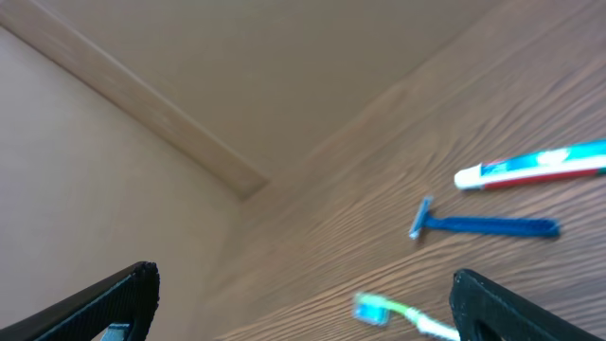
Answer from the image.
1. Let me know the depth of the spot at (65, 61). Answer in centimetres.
61.8
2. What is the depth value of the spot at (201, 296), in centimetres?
62.6
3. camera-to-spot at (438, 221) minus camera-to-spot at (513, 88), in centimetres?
-4.6
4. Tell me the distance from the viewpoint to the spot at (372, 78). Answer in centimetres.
56.1
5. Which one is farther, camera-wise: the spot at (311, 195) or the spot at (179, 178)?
spot at (179, 178)
